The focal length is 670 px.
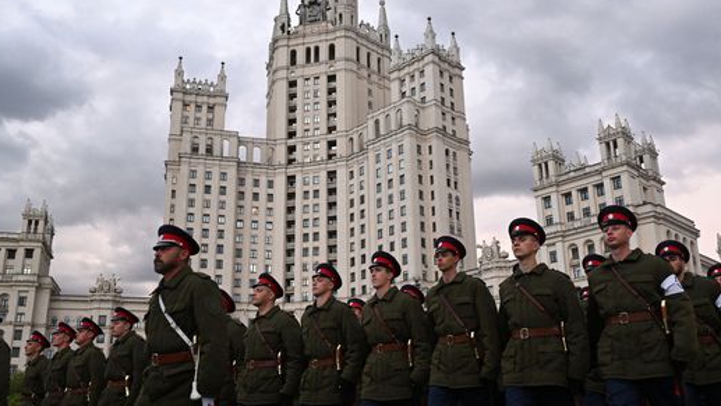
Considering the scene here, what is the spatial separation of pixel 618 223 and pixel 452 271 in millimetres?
1997

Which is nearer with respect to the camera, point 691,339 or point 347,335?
point 691,339

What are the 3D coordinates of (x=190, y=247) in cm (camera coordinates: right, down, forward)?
(-169, 45, 664)

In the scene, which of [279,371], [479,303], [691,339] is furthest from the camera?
[279,371]

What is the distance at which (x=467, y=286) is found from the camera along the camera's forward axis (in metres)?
7.60

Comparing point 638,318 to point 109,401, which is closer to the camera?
point 638,318

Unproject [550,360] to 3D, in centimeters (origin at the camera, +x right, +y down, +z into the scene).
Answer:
(190, 158, 658)

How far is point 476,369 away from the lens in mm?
7130

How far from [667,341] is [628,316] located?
0.42 metres

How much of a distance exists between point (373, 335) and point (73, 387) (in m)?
5.29

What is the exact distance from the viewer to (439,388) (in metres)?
7.08

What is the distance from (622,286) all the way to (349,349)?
11.3ft

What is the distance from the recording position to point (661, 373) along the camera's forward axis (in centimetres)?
614

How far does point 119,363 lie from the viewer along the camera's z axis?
31.7ft

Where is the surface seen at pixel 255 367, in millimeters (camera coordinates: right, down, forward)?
(-1346, 2130, 8557)

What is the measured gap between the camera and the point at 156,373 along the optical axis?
5.95 metres

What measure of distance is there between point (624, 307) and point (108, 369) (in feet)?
23.7

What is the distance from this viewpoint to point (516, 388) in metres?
6.61

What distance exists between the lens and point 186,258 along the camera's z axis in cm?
648

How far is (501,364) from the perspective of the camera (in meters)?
6.94

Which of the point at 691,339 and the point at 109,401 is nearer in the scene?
the point at 691,339

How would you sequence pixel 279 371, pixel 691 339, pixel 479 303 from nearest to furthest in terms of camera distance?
pixel 691 339, pixel 479 303, pixel 279 371

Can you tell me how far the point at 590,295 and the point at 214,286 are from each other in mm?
3868
